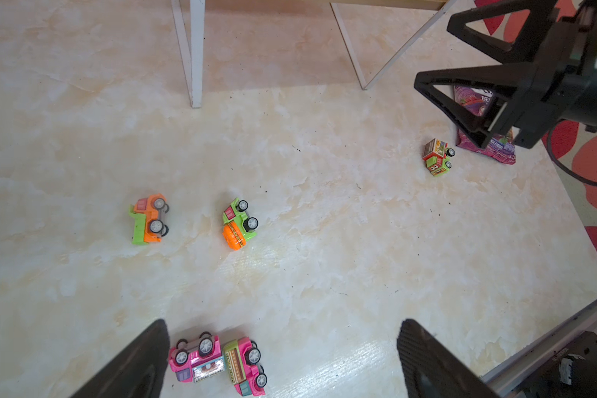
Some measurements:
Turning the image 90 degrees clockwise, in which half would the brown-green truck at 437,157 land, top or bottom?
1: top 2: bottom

2

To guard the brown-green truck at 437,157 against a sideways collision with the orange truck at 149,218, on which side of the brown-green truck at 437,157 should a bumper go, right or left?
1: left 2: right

1

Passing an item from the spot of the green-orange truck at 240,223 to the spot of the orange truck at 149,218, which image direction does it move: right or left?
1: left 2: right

1

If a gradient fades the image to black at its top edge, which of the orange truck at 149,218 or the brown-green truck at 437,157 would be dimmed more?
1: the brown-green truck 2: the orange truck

1

